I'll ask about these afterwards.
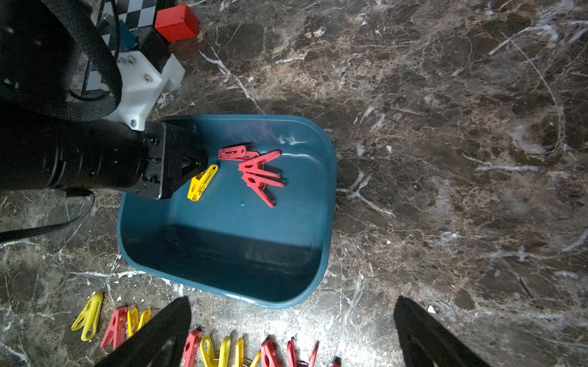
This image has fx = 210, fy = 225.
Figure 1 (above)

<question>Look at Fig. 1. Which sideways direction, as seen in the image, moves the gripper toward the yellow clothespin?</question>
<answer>Left.</answer>
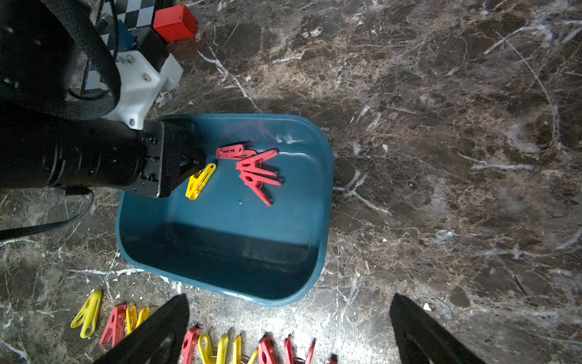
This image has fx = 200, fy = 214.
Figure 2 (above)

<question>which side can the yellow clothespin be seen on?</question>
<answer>Left.</answer>
